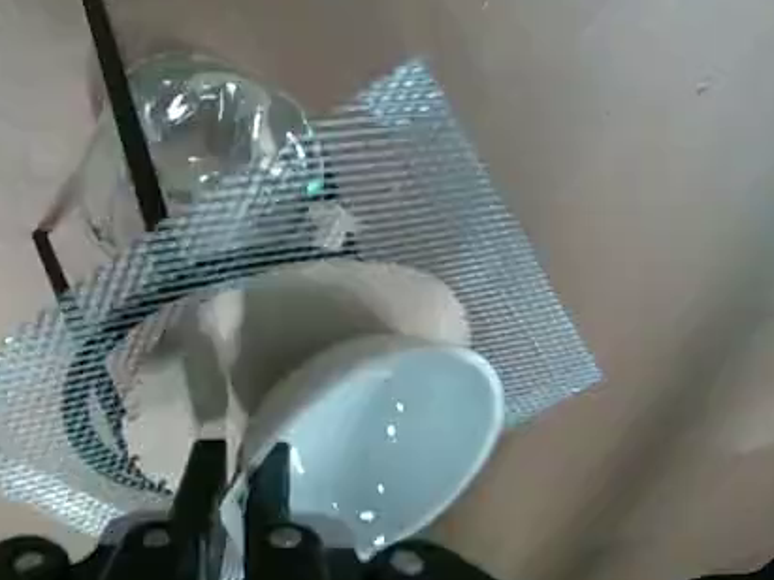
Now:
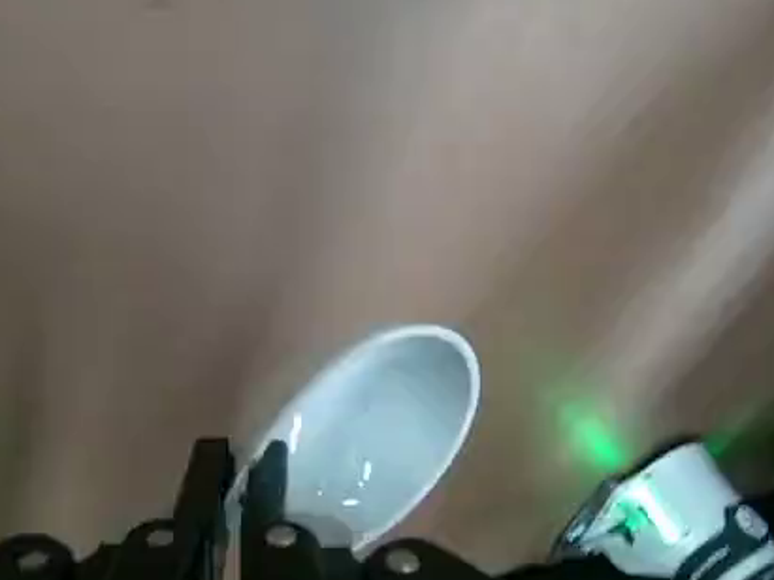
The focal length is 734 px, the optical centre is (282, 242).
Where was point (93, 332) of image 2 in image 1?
[614, 312]
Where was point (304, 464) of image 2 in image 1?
moved
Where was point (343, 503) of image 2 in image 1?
moved
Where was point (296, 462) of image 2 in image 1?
moved
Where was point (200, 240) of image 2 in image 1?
[738, 208]
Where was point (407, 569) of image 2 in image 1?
on the gripper
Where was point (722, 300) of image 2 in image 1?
out of view
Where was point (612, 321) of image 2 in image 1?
out of view
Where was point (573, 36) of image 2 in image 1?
out of view
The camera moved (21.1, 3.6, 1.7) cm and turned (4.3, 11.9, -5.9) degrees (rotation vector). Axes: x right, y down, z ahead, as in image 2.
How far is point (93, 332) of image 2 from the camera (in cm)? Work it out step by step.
Match in image 1: (614, 312)
Lens distortion: small
With the camera's turn undone = (614, 312) rotated by (-4.3, -11.9, 5.9) degrees = (436, 386)
Shift in x = 436 - 93 = 343 px
Pixels from centre = 436 - 282 = 154 px
Depth = (focal length * move right - pixels from centre * move ahead) / shift = (734 * 21.1 - 154 * 1.7) / 343 = (15487.4 - 261.8) / 343 = 15225.6 / 343 = 44.4 cm
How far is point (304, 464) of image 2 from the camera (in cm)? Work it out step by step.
Match in image 1: it moved, so can't triangulate
Depth by eye: about 15.8 cm
